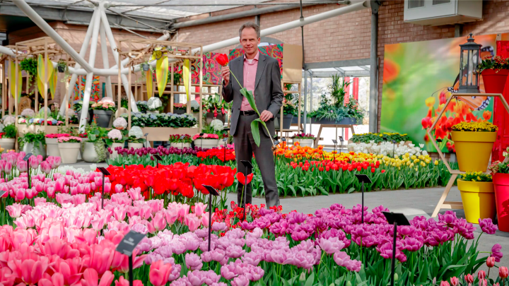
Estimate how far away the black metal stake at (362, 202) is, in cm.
221.5
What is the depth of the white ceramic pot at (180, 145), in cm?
940.6
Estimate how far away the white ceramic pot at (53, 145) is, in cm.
932.0
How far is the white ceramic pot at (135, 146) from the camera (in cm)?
935.9
